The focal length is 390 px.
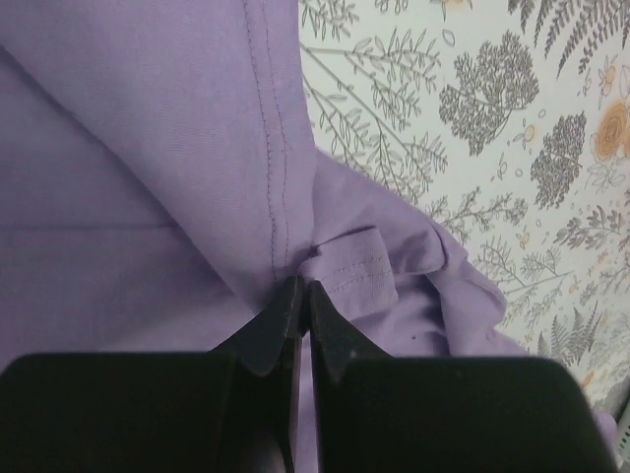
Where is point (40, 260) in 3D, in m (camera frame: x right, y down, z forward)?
(-0.082, 0.006, 0.118)

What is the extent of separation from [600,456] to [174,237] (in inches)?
5.07

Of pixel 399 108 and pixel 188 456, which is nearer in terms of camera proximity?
pixel 188 456

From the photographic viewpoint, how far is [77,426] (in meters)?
0.029

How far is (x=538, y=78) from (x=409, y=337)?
0.159 meters

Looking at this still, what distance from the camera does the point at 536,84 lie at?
0.209 meters

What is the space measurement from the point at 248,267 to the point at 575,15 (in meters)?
0.222

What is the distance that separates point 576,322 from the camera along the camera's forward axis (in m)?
0.349

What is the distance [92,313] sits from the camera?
13.0 cm

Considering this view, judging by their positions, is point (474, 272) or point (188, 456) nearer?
point (188, 456)

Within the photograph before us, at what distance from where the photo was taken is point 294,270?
0.501 feet

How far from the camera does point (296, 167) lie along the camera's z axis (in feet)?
0.464

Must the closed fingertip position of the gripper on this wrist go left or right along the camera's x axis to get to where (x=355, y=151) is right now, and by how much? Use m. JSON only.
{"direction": "right", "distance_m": 0.022}

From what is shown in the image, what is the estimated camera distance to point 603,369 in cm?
43.4

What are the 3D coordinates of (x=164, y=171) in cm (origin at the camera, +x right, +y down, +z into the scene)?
(-4.4, -2.1, 11.9)

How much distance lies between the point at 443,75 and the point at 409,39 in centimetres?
2.6

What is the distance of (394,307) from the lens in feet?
0.647

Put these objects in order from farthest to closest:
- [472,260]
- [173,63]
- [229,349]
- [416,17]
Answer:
[472,260], [416,17], [173,63], [229,349]

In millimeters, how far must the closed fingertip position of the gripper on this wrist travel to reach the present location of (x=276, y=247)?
19

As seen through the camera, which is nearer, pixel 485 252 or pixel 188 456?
pixel 188 456

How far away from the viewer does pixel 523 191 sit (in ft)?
0.776

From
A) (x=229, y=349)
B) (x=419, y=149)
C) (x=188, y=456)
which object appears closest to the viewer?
(x=188, y=456)

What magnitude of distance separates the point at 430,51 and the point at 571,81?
11.8cm

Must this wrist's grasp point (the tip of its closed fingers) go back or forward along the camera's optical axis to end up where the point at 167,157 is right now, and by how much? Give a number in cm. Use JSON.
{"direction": "back", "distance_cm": 3.2}

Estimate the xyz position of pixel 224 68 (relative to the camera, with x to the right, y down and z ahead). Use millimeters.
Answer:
(-26, -54, 121)

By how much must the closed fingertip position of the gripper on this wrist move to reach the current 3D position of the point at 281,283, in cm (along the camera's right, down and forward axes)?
(-0.9, -0.1, 0.2)

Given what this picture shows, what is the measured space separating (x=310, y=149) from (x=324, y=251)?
0.041 metres
